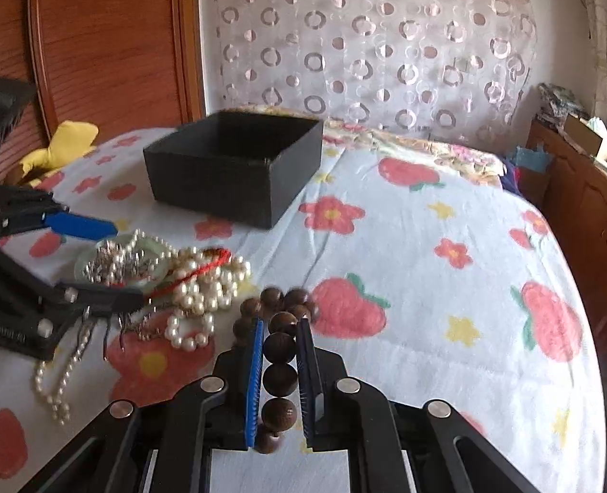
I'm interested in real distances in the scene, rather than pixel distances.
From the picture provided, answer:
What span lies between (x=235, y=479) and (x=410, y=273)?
16.8cm

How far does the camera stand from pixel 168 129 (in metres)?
0.440

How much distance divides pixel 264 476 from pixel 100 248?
0.183 meters

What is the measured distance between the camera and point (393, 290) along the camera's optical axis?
0.187m

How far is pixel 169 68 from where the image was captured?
3.413ft

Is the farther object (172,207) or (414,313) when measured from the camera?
(172,207)

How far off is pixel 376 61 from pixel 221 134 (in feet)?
6.011

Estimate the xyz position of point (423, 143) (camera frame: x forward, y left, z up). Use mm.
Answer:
(1190, -543, 461)

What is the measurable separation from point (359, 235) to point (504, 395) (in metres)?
0.158

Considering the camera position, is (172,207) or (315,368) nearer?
(315,368)

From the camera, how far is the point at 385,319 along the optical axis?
0.169 metres

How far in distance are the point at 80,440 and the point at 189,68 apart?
159.1cm

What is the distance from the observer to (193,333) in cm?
15.0

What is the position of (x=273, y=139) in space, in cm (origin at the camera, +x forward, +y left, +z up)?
(30.2, 3.1, 11.5)

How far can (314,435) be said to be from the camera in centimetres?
6.5

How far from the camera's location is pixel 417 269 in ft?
0.665

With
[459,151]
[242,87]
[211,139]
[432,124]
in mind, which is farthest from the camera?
[242,87]

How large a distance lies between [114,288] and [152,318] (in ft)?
0.108

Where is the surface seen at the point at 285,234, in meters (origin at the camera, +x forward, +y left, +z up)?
(0.227, 0.014, 0.009)

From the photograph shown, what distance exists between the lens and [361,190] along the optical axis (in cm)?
28.6

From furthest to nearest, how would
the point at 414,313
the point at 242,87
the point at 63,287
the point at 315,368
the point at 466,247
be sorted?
the point at 242,87
the point at 466,247
the point at 414,313
the point at 63,287
the point at 315,368

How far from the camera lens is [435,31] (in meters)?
1.382

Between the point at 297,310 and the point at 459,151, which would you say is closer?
the point at 297,310
